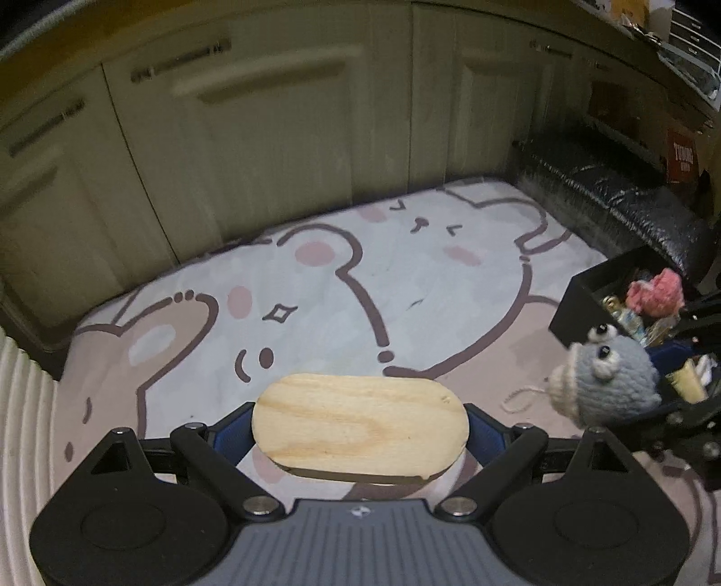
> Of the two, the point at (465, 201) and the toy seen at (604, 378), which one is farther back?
I think the point at (465, 201).
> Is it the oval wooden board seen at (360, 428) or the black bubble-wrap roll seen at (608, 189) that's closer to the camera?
The oval wooden board is closest.
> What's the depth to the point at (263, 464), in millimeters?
I'd estimate 238 mm.
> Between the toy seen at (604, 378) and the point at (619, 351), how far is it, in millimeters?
Approximately 15 mm.
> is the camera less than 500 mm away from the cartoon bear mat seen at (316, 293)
yep
